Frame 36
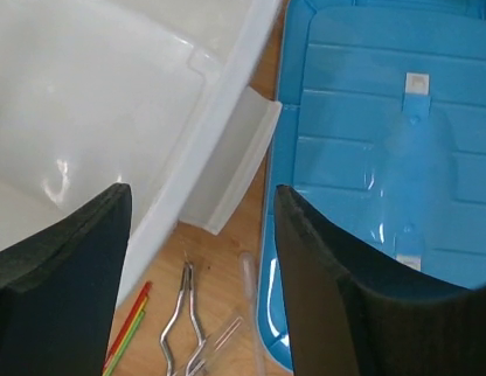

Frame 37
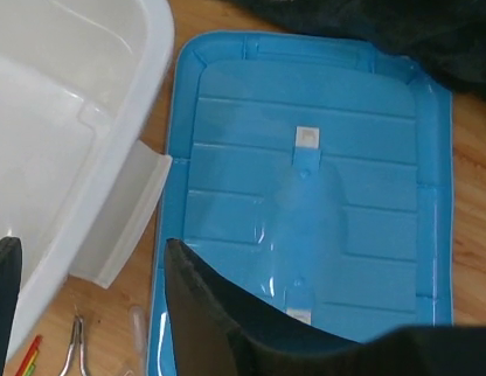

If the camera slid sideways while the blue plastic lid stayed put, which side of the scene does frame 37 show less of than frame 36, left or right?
Left
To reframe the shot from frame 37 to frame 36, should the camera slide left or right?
Left
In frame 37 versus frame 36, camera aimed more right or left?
Right
